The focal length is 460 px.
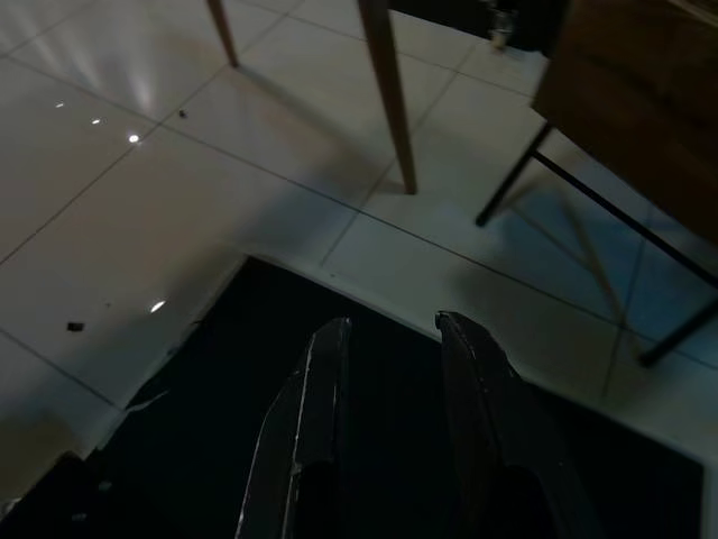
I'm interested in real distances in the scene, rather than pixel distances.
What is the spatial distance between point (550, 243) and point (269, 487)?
938 millimetres

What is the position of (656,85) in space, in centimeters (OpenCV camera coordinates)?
(27.3, -16.3, 41.7)

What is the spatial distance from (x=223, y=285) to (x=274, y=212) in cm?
19.0

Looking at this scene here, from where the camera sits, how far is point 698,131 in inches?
16.04

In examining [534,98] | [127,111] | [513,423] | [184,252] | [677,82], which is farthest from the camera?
[127,111]

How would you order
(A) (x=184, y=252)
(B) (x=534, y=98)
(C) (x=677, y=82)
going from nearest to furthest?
(C) (x=677, y=82), (B) (x=534, y=98), (A) (x=184, y=252)

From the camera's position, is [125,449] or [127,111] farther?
[127,111]

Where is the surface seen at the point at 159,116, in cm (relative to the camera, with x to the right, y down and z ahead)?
(-48.2, -35.6, 109.6)

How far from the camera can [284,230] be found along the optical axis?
0.922 metres

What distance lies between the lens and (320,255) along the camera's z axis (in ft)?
2.925

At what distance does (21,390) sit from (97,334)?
0.141 meters

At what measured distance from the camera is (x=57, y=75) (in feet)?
3.865

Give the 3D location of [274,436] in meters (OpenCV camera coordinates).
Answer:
(-0.014, 0.028, 0.073)

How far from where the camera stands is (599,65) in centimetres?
45.7

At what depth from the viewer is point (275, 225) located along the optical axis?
3.048 feet

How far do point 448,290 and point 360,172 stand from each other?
339 millimetres

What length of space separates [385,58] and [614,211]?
458 mm

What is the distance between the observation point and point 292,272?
87.2 cm

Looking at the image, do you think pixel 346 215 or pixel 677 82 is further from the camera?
pixel 346 215

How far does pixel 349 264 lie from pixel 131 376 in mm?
429

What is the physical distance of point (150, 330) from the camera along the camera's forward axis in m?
0.816

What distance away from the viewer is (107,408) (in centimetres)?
75.1

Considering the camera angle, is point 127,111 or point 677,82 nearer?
point 677,82
